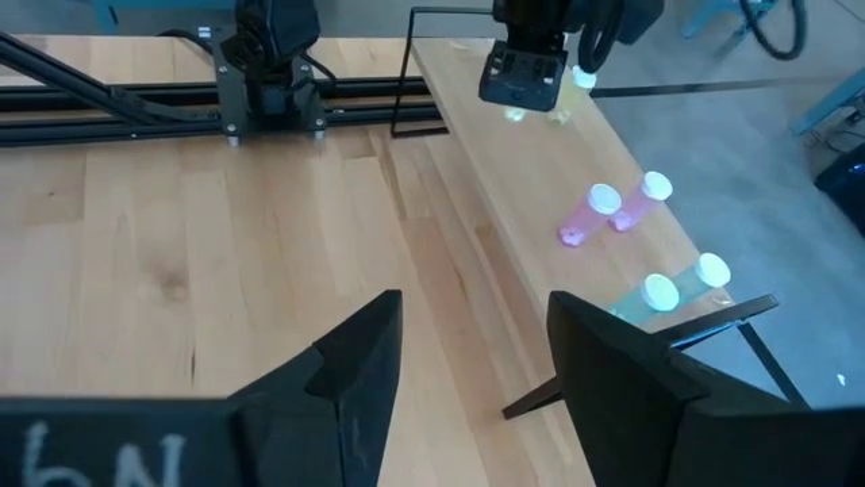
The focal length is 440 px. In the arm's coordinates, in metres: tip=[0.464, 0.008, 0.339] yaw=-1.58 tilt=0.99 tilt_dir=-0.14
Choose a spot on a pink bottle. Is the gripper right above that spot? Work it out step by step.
Pink bottle: at (602, 203)
Spot straight below the gripper: (366, 483)
Error right in the image ≈ 0.155 m
Error up in the image ≈ 0.179 m
Image right, in the arm's axes = (cos(yaw), sin(yaw)) = (cos(-1.58), sin(-1.58)) = (-0.009, -1.000)
Image up, in the arm's axes = (-sin(yaw), cos(yaw)) = (1.000, -0.009)
Move = error right · image right + error up · image up = 0.155 · (-0.009, -1.000) + 0.179 · (1.000, -0.009) = (0.178, -0.157) m
Target = tip + move = (0.464, 0.008) + (0.178, -0.157) = (0.642, -0.149) m
Length of the move = √(0.178² + (-0.157)²) = 0.237 m
Lined up (within 0.02 m)? 0.237 ≥ 0.02, so no
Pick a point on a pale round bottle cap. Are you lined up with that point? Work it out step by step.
Pale round bottle cap: at (658, 291)
Spot straight below the gripper: (366, 483)
Error right in the image ≈ 0.187 m
Error up in the image ≈ 0.107 m
Image right, in the arm's axes = (cos(yaw), sin(yaw)) = (cos(-1.58), sin(-1.58)) = (-0.009, -1.000)
Image up, in the arm's axes = (-sin(yaw), cos(yaw)) = (1.000, -0.009)
Move = error right · image right + error up · image up = 0.187 · (-0.009, -1.000) + 0.107 · (1.000, -0.009) = (0.105, -0.188) m
Target = tip + move = (0.464, 0.008) + (0.105, -0.188) = (0.569, -0.180) m
Length of the move = √(0.105² + (-0.188)²) = 0.215 m
Lined up (within 0.02 m)? 0.215 ≥ 0.02, so no
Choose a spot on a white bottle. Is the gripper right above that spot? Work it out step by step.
White bottle: at (577, 88)
Spot straight below the gripper: (366, 483)
Error right in the image ≈ 0.169 m
Error up in the image ≈ 0.339 m
Image right, in the arm's axes = (cos(yaw), sin(yaw)) = (cos(-1.58), sin(-1.58)) = (-0.009, -1.000)
Image up, in the arm's axes = (-sin(yaw), cos(yaw)) = (1.000, -0.009)
Move = error right · image right + error up · image up = 0.169 · (-0.009, -1.000) + 0.339 · (1.000, -0.009) = (0.337, -0.172) m
Target = tip + move = (0.464, 0.008) + (0.337, -0.172) = (0.801, -0.164) m
Length of the move = √(0.337² + (-0.172)²) = 0.378 m
Lined up (within 0.02 m)? 0.378 ≥ 0.02, so no
